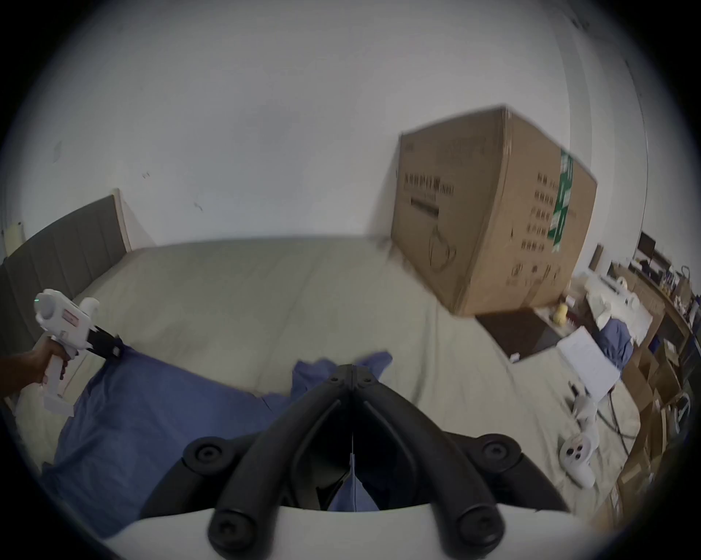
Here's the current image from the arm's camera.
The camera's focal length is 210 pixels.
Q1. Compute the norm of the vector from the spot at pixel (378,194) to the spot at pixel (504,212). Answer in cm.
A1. ~63.6 centimeters

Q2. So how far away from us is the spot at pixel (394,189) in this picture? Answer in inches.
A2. ~34.6 inches

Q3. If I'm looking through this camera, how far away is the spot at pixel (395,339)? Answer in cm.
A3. ~38.8 centimeters

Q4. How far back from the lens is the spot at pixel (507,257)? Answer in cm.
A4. ~38.2 centimeters

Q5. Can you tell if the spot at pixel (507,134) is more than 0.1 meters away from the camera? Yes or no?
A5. Yes

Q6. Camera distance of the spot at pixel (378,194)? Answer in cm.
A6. ~88.3 centimeters

